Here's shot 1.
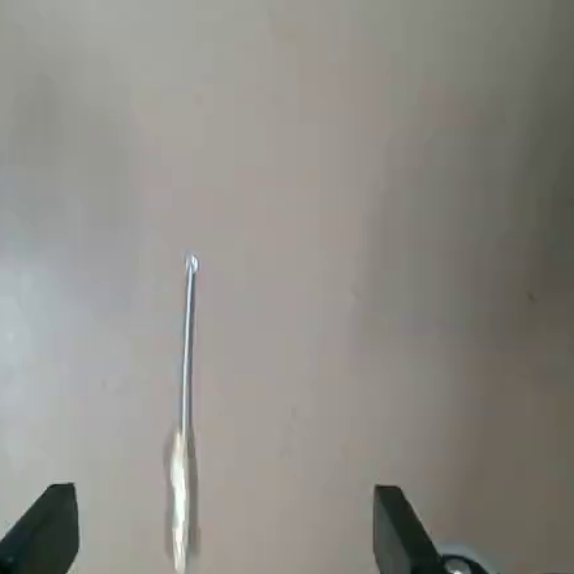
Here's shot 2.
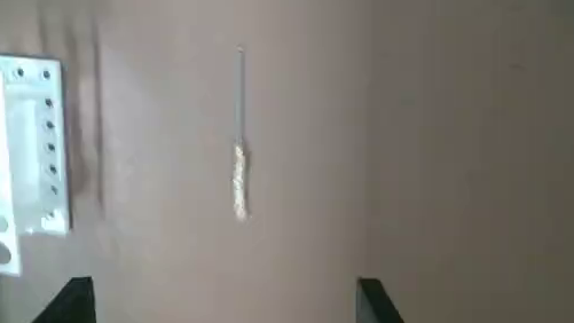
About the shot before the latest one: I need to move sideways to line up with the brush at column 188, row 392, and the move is 3.4 cm to the left.
